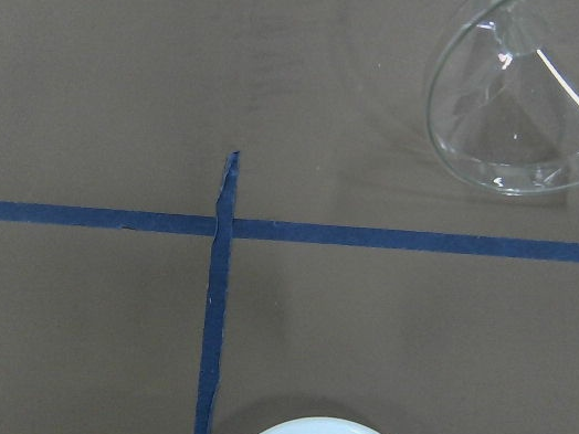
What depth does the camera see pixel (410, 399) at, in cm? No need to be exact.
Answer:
Roughly 24 cm.
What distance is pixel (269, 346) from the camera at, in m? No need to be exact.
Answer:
Roughly 0.24 m.
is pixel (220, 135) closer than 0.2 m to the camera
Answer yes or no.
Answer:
No.
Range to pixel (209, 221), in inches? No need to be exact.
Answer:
Roughly 10 in.
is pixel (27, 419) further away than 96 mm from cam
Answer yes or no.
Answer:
Yes.
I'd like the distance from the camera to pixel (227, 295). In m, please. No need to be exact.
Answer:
Roughly 0.25 m.
